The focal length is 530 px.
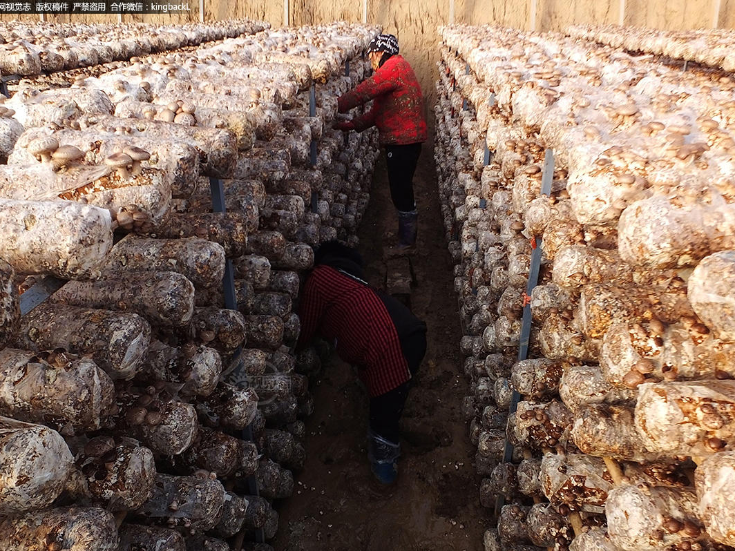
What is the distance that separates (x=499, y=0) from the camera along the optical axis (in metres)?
13.8

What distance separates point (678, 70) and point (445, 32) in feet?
21.6

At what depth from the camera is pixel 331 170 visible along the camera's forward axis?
644 centimetres

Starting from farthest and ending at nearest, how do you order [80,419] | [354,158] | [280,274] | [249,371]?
[354,158], [280,274], [249,371], [80,419]

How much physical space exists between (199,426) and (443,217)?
5.94 metres

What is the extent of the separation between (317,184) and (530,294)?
2.66m

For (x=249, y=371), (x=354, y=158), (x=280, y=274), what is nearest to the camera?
(x=249, y=371)

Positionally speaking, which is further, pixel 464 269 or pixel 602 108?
pixel 464 269

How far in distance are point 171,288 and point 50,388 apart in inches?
25.1

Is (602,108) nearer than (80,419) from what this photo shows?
No

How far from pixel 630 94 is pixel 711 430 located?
2263mm

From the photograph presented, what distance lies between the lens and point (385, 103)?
6.49 meters

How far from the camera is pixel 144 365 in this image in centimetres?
219

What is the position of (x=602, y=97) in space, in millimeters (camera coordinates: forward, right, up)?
(3046, 1338, 1019)

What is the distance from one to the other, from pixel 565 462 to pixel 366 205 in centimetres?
621

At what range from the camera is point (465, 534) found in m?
3.67

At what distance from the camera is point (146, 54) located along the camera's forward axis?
783 centimetres

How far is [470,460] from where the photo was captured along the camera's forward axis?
165 inches

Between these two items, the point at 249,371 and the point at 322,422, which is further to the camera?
the point at 322,422

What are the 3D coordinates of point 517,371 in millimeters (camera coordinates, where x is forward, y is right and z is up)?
(2988, 841, -540)

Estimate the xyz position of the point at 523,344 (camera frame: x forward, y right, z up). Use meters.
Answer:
(3.19, 0.93, -0.41)

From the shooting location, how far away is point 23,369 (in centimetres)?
152

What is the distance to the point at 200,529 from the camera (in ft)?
7.19
